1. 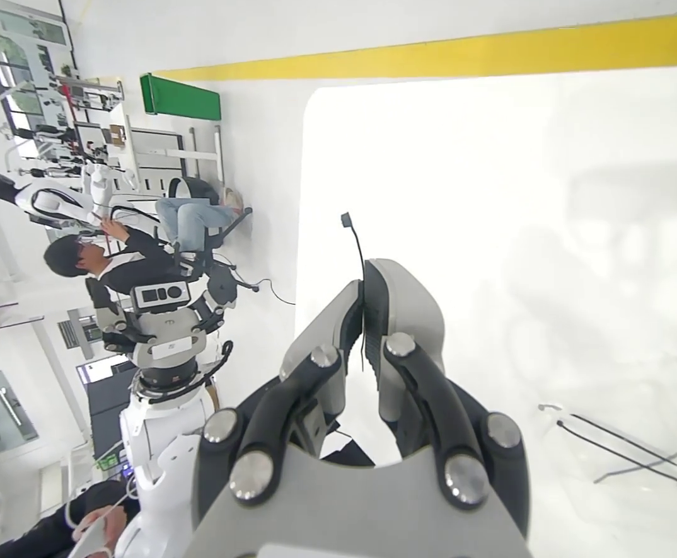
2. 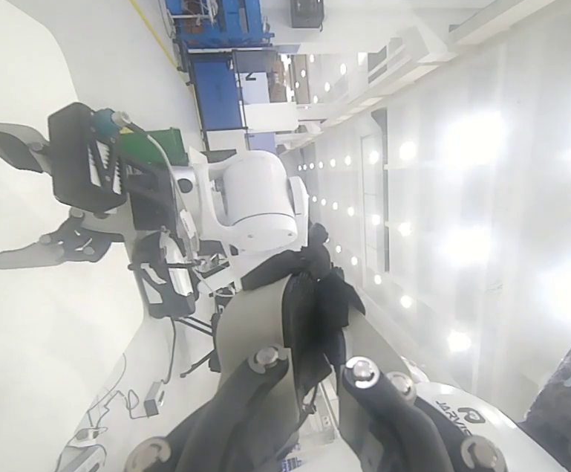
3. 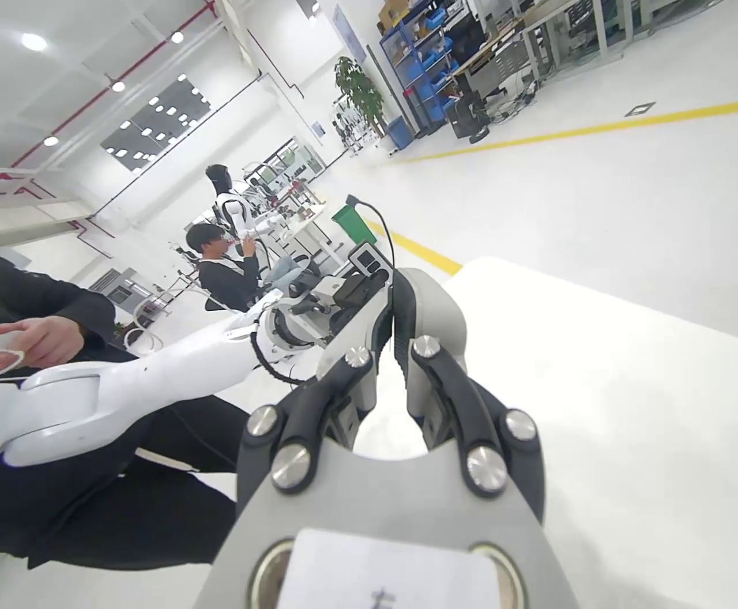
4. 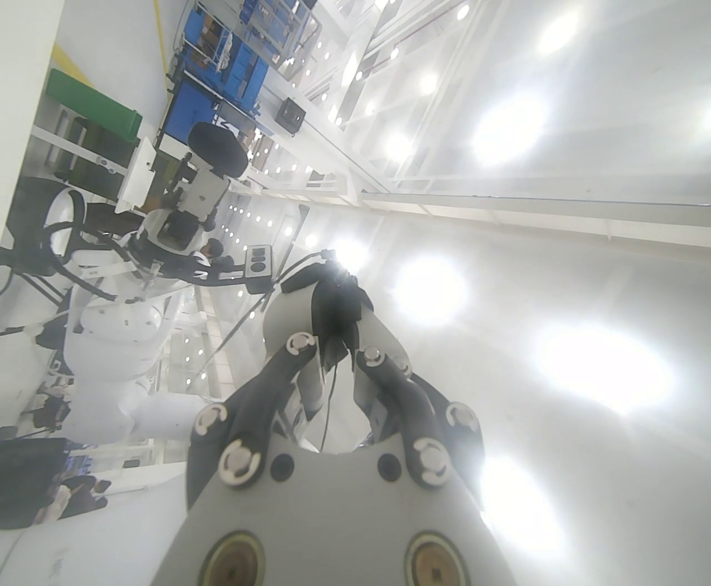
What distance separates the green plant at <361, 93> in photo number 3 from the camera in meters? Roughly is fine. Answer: 4.7
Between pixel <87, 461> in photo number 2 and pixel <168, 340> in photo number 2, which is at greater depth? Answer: pixel <168, 340> in photo number 2
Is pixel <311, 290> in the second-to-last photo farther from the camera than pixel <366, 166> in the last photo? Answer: No
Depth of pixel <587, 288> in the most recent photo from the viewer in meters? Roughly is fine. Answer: 2.9
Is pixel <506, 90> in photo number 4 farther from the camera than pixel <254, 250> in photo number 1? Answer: Yes
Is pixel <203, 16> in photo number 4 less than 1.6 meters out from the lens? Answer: No
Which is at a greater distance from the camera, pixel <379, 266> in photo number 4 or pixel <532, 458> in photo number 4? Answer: pixel <379, 266> in photo number 4
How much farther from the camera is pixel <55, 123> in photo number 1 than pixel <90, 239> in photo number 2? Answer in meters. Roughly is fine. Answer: 4.6
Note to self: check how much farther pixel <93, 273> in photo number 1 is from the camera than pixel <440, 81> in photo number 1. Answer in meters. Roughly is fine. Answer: 1.6
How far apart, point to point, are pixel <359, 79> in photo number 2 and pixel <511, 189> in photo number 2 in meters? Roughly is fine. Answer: 3.4
